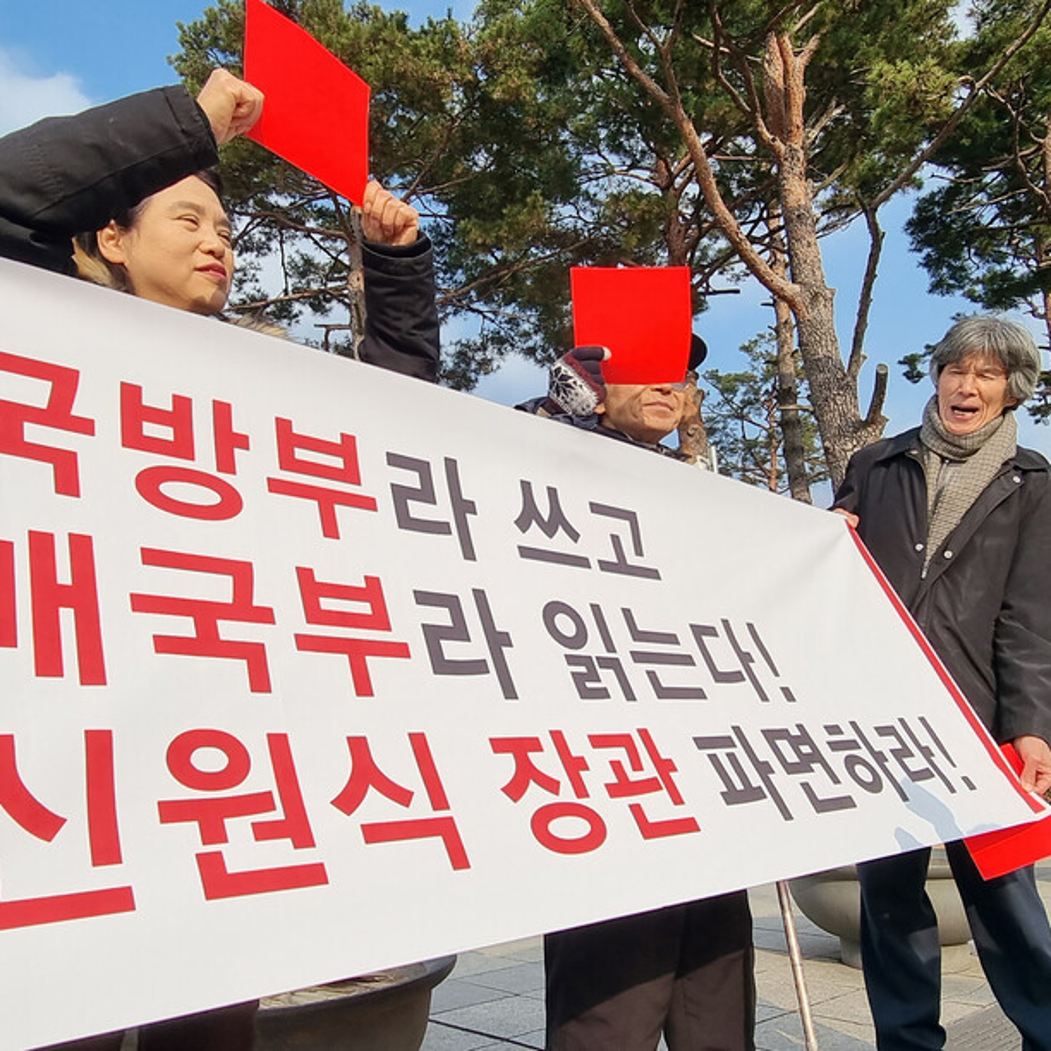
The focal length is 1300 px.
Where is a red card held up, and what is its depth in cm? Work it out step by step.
Location: (1015, 838)
Edges: (990, 878), (1020, 758)
Apparent size = √((1020 − 990)² + (878 − 758)²) = 124 px
Actual size ≈ 19.7 cm
Depth = focal length × actual size ÷ apparent size = 1300 × 19.7 ÷ 124 = 206.5 cm
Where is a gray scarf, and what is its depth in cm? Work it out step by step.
Location: (959, 469)
Edges: (923, 565), (1005, 411)
Apparent size = √((1005 − 923)² + (565 − 411)²) = 174 px
Actual size ≈ 32.9 cm
Depth = focal length × actual size ÷ apparent size = 1300 × 32.9 ÷ 174 = 245.8 cm
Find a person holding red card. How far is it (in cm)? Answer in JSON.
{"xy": [167, 213], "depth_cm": 168.0}
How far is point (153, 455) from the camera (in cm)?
148.2
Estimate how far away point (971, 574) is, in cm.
238.1
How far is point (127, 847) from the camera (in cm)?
124.7
